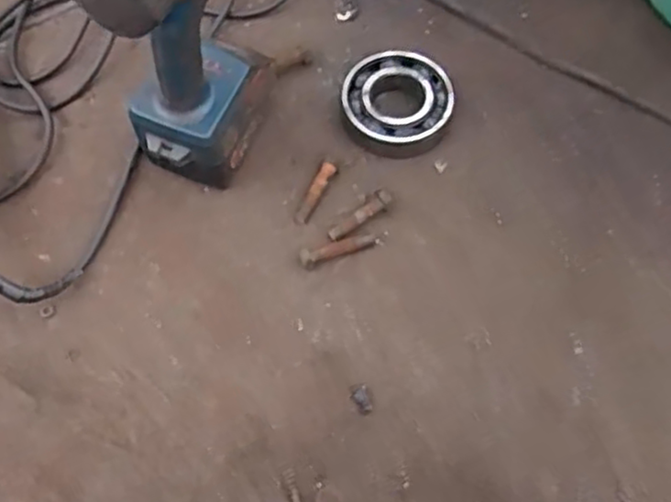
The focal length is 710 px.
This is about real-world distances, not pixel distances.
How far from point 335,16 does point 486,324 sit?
0.33 meters

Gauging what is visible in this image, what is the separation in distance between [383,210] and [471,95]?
140 mm

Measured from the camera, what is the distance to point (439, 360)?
53.2 centimetres

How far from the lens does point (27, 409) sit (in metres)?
0.52

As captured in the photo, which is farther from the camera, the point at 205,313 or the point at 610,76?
the point at 610,76

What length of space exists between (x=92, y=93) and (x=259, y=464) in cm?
36.4

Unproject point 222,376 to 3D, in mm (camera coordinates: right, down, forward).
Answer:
(-84, 93, 529)

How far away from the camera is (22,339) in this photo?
21.28 inches

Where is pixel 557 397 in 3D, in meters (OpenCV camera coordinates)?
(0.163, 0.107, 0.520)

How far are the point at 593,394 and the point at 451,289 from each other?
12.9 centimetres

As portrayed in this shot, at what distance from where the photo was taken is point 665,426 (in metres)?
0.51

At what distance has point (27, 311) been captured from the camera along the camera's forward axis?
0.55 metres

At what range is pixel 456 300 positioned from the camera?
553 millimetres

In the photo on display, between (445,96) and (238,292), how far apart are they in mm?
242

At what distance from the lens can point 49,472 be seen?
1.643ft

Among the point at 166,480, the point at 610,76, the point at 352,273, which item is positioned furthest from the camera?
the point at 610,76

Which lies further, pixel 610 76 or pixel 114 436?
pixel 610 76

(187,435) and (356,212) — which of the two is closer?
(187,435)

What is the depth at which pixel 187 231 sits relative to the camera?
578mm

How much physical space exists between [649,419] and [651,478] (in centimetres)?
4.2

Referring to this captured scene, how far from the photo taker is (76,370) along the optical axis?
52.9cm

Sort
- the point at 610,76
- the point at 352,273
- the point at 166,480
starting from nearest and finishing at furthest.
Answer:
the point at 166,480, the point at 352,273, the point at 610,76

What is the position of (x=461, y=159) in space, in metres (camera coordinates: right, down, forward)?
(0.108, -0.078, 0.609)
